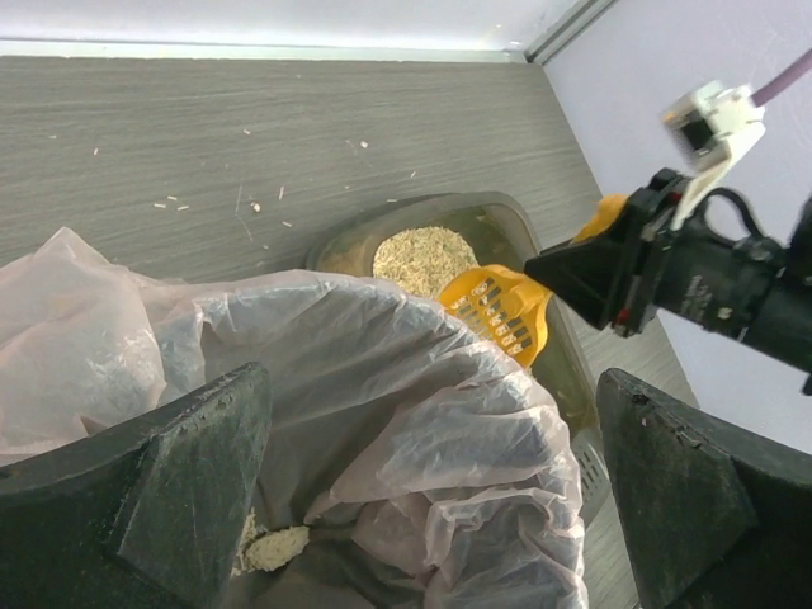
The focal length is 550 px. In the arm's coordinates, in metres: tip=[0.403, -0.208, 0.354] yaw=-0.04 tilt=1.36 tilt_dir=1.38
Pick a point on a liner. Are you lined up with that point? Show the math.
Liner: at (430, 489)
Where the gripper would land if it went straight down: (186, 493)
Error right in the picture ≈ 0.082 m
Error up in the picture ≈ -0.012 m
Picture right, in the arm's axes = (cos(yaw), sin(yaw)) = (cos(-0.04), sin(-0.04)) = (0.999, -0.040)
Picture up, in the arm's axes = (-sin(yaw), cos(yaw)) = (0.040, 0.999)
Move = error right × picture right + error up × picture up = 0.082 × (0.999, -0.040) + (-0.012) × (0.040, 0.999) = (0.081, -0.015) m
Target = tip + move = (0.403, -0.208) + (0.081, -0.015) = (0.484, -0.223) m
Length of the move = √(0.081² + (-0.015)²) = 0.082 m
Lined up (within 0.02 m)? 0.082 ≥ 0.02, so no
